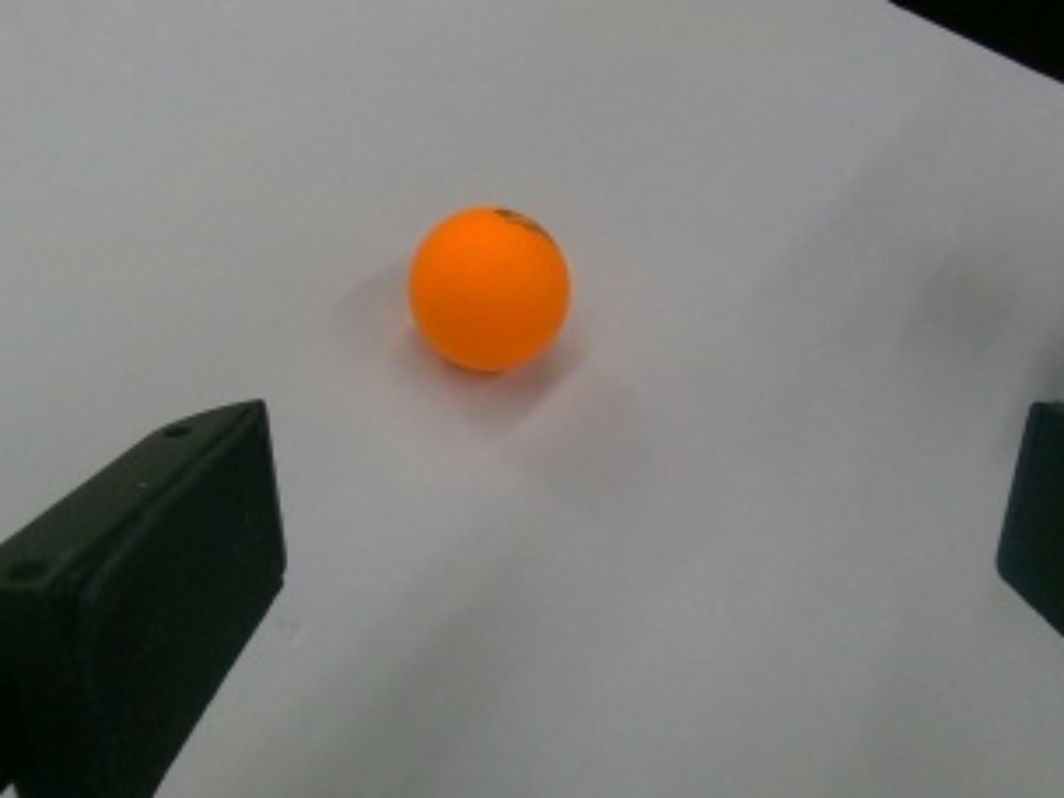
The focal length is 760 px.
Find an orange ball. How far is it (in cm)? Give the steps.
Position in the image: (491, 278)
Opposite edges: (431, 233), (545, 347)
Span in the image = √((545 - 431)² + (347 - 233)²) = 161 px
Real span ≈ 3.8 cm
Distance from the camera = focal length × real span / span in the image = 760 × 3.8 / 161 = 17.9 cm
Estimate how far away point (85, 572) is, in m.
0.061
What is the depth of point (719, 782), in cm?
15.5
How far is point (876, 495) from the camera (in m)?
0.204
